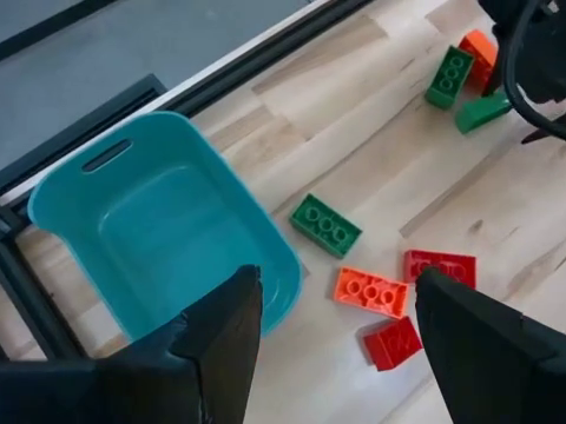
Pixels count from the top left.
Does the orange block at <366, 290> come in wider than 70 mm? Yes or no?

No.

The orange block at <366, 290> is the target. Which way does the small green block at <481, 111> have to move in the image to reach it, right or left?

Left.

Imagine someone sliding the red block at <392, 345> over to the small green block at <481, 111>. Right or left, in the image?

Right.

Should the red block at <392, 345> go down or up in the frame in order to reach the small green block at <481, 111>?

Up.

